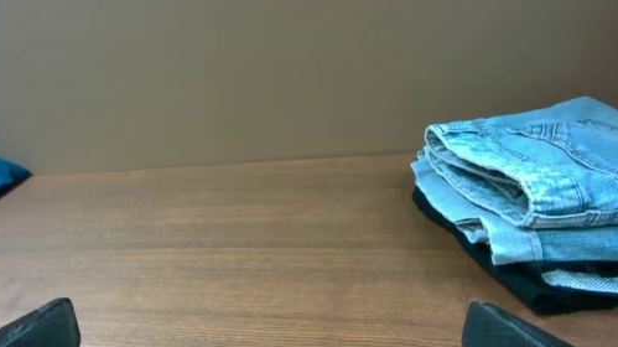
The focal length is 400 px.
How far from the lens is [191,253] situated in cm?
44.6

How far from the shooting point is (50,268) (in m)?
0.445

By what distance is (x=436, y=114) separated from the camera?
1.929 ft

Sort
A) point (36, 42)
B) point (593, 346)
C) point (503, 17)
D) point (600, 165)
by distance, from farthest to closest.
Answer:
point (36, 42), point (503, 17), point (600, 165), point (593, 346)

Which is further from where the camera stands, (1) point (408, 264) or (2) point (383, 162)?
(2) point (383, 162)

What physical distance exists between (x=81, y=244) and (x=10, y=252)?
0.321 feet

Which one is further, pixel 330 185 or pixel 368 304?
pixel 330 185

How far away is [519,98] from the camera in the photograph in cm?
56.7

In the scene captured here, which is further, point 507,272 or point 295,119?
point 295,119

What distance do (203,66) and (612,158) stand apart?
495 mm

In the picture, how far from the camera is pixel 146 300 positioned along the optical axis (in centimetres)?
38.3

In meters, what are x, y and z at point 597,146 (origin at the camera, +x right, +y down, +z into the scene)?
(0.277, -0.026, 0.405)

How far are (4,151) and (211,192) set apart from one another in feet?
1.435

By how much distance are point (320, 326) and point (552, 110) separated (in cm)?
37.7

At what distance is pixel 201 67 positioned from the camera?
1.903 feet

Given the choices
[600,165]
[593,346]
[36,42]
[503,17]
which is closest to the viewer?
[593,346]

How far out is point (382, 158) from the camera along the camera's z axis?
61.6 centimetres

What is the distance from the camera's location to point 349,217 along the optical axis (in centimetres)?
48.0

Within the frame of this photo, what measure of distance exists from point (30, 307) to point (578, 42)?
706 mm

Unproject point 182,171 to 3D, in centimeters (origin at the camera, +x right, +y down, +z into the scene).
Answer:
(-20.9, -0.3, 65.2)

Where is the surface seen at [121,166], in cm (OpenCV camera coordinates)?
(-32.8, -1.2, 68.1)

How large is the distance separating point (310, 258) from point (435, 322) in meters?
0.138

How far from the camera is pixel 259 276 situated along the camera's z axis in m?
0.401
